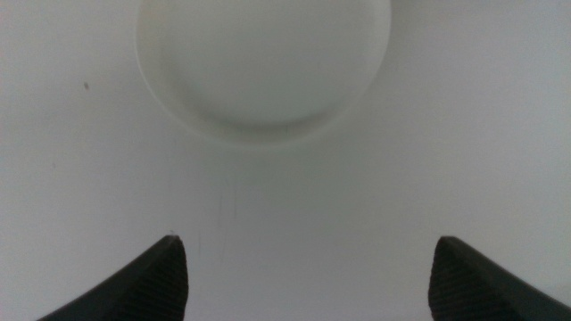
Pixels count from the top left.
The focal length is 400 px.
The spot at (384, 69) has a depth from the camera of 29.8 cm.
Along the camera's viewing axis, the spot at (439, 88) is 29.2 cm out.
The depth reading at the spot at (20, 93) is 31.9 cm.
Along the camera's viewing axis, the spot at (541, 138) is 28.1 cm out.
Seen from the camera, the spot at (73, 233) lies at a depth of 30.3 cm.
